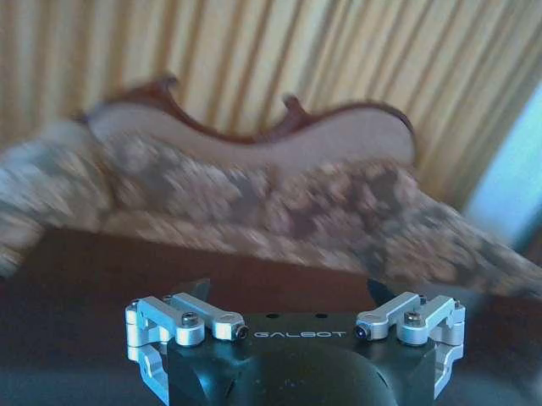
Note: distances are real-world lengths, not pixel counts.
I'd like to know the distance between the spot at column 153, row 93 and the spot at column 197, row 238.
67 centimetres.

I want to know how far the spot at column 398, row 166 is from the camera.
157 centimetres.

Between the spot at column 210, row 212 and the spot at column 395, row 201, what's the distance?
87 centimetres.

